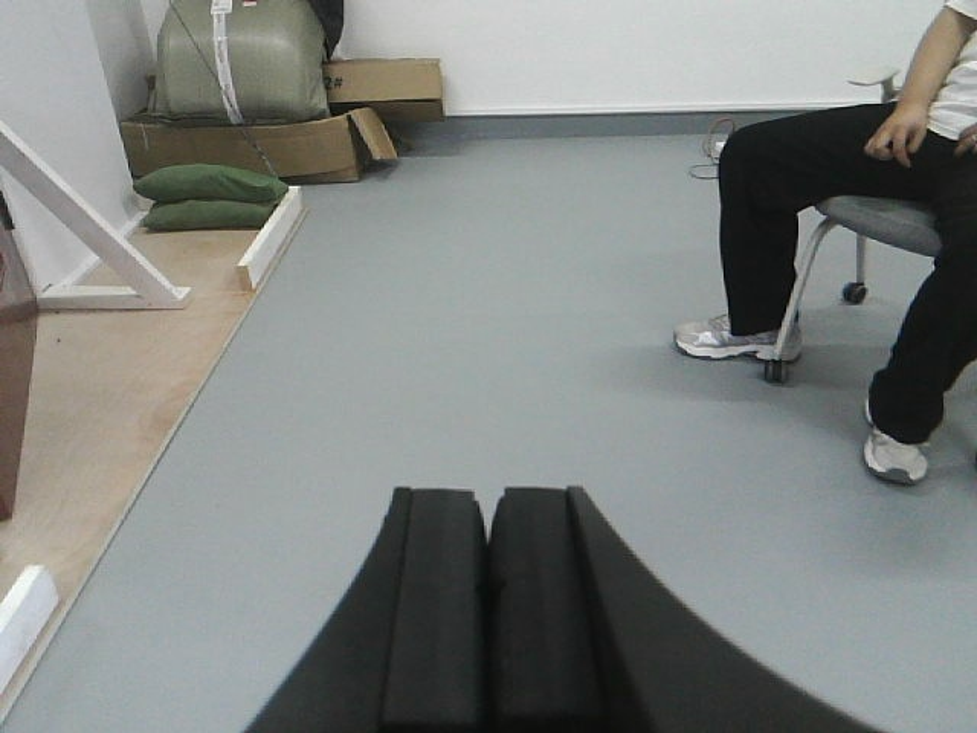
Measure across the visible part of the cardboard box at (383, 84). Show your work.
Actual size ≈ 22.9 cm
Edges: (383, 60), (383, 119)
Apparent size = 119 - 60 = 59 px
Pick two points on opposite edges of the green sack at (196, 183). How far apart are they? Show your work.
Actual size ≈ 47.7 cm
Edges: (135, 183), (284, 183)
Apparent size = 284 - 135 = 149 px
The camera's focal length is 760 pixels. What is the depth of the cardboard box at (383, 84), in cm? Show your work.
Depth = focal length · actual size / apparent size = 760 · 22.9 / 59 = 295.0 cm
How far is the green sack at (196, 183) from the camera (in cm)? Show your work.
Depth = focal length · actual size / apparent size = 760 · 47.7 / 149 = 243.3 cm
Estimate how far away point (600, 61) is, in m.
3.27
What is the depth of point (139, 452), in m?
1.55
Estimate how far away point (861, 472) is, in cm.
148.7
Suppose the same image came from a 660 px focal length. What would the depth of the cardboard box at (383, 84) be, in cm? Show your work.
Depth = focal length · actual size / apparent size = 660 · 22.9 / 59 = 256.2 cm
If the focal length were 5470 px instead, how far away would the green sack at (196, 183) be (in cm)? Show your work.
Depth = focal length · actual size / apparent size = 5470 · 47.7 / 149 = 1751.1 cm
